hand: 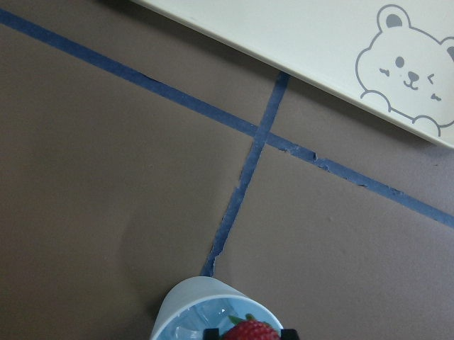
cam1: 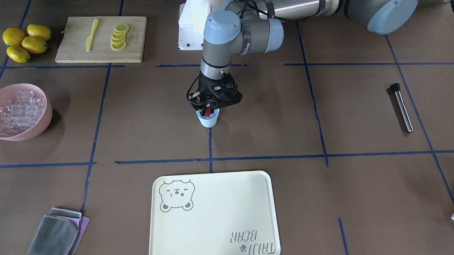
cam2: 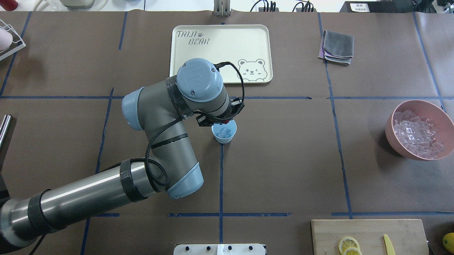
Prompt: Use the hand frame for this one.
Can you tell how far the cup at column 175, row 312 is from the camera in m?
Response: Roughly 0.171 m

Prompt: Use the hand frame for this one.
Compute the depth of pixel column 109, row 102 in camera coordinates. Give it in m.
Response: Roughly 0.241 m

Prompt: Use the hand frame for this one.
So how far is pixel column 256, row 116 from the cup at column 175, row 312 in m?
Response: Roughly 0.158 m

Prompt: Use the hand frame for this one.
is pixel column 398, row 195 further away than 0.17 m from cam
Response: Yes

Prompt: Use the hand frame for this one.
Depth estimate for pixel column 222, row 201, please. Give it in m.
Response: Roughly 0.253 m

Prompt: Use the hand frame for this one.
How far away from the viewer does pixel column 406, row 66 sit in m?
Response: Roughly 0.295 m

